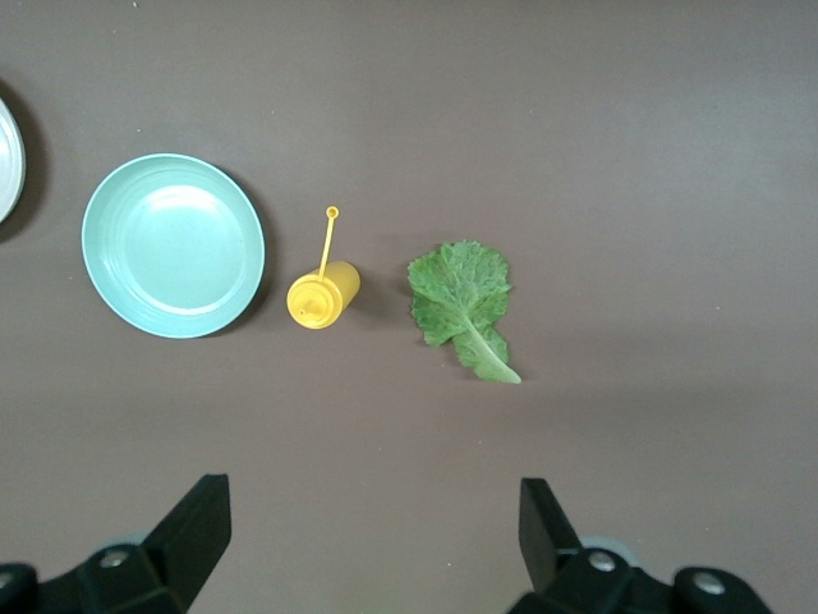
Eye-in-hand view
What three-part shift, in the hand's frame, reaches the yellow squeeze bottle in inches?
left by 2.5 inches, up by 1.7 inches, forward by 10.0 inches
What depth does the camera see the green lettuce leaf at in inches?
21.4 inches
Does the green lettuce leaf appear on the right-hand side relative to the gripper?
yep
